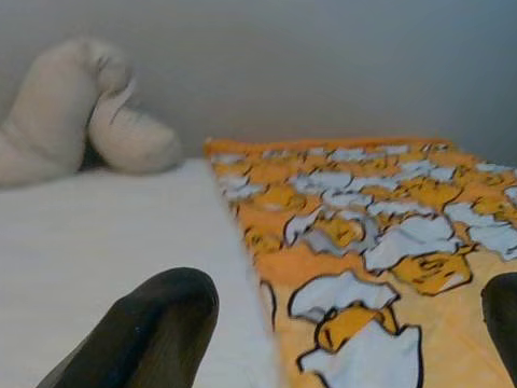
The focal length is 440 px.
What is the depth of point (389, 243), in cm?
69.2
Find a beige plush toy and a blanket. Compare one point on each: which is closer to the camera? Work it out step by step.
Beige plush toy: at (75, 94), depth ≈ 95.5 cm
Blanket: at (377, 239), depth ≈ 70.6 cm
Comparison: 70.6 < 95.5
Closer to the camera: blanket
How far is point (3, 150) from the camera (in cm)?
92.3
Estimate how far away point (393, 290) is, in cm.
55.4
